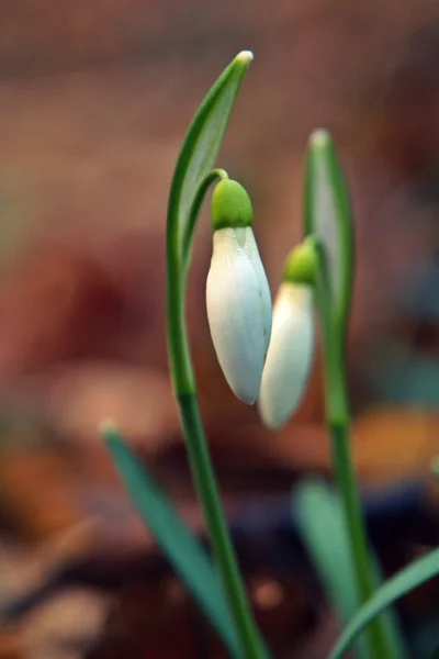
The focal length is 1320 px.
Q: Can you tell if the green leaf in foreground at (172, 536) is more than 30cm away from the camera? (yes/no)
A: No.
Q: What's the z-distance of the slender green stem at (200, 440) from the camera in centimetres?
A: ~13.7cm.
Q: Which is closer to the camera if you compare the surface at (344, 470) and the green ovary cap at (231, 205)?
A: The green ovary cap at (231, 205).
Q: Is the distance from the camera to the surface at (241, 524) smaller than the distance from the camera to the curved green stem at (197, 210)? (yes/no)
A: No.
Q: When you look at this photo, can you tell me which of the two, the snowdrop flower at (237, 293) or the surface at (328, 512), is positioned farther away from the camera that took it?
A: The surface at (328, 512).
